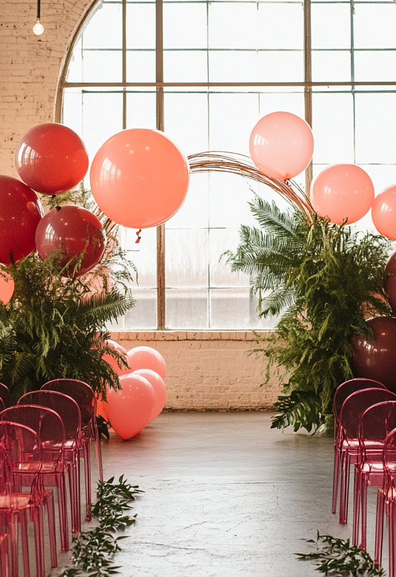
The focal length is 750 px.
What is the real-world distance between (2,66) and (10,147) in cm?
103

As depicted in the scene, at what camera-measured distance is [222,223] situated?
952 cm

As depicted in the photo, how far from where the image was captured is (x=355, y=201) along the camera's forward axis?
7.02 meters

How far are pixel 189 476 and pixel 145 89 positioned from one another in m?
5.35

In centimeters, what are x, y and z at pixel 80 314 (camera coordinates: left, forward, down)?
(96, 619, 21)

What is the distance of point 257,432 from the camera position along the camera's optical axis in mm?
8013

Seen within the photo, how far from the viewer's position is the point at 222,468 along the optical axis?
6.42m

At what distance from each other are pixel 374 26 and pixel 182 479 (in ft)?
21.2

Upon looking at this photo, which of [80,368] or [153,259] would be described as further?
[153,259]

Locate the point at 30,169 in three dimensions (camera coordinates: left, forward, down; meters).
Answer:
(1.18, 5.30, -0.84)

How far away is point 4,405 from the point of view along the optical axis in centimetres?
555

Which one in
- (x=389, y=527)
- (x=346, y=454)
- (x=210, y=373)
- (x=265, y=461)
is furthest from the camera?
(x=210, y=373)

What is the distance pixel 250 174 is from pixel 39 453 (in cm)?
582

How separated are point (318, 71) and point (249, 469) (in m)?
5.47

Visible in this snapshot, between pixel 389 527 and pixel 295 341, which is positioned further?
pixel 295 341

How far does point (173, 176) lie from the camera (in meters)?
4.93

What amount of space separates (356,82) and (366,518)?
620 centimetres

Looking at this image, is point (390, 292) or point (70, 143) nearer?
point (70, 143)

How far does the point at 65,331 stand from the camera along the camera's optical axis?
6.07 m

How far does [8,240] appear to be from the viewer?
540 cm

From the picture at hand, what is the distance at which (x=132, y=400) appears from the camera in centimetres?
713

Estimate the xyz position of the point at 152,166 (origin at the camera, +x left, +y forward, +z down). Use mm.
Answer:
(297, 4854, -794)

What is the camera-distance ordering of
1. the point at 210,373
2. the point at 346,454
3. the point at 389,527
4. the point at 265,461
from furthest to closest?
1. the point at 210,373
2. the point at 265,461
3. the point at 346,454
4. the point at 389,527
